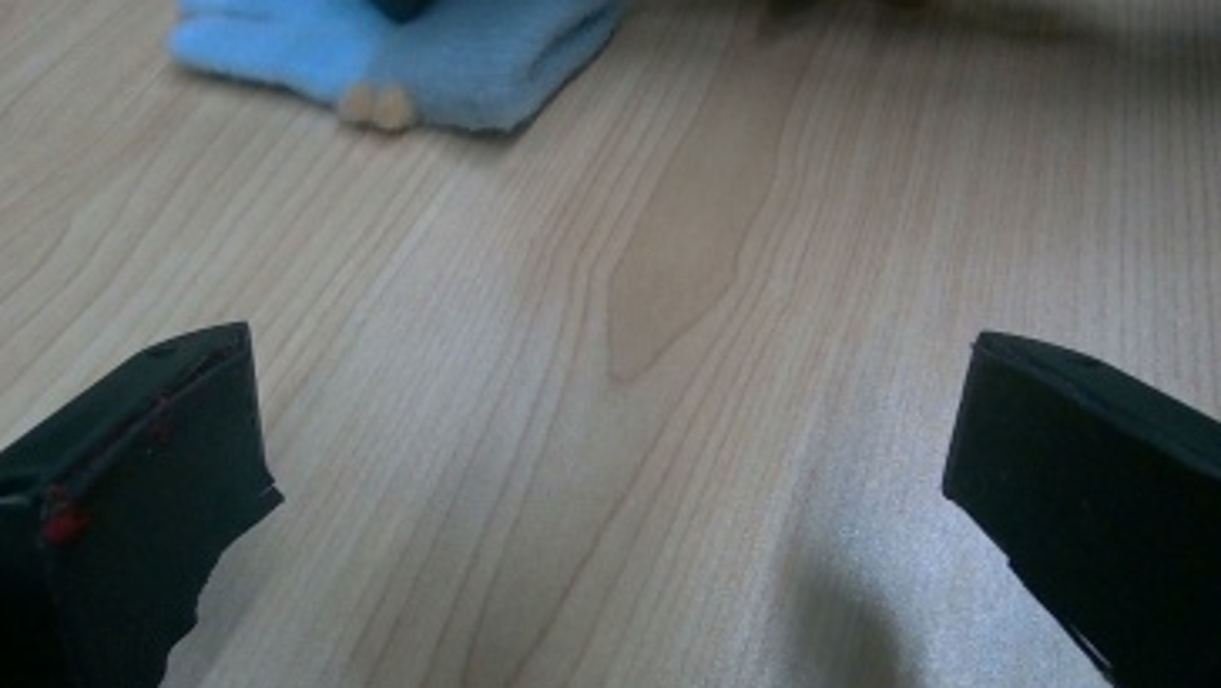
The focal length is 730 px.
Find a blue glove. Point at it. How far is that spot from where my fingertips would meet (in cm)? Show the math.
Where the fingertips would meet: at (598, 381), depth ~ 11.4 cm
Blue glove: at (464, 68), depth ~ 16.1 cm
Forward = object depth - fingertip depth = 16.1 - 11.4 = 4.7 cm
Right of the fingertips ~ -2.6 cm
Down from the fingertips ~ -6.6 cm
Straight-line distance = sqrt(forward**2 + right**2 + down**2) = sqrt(4.7**2 + (-2.6)**2 + (-6.6)**2) = 8.5 cm
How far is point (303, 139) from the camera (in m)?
0.177
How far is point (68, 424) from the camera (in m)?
0.065
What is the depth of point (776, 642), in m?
0.105
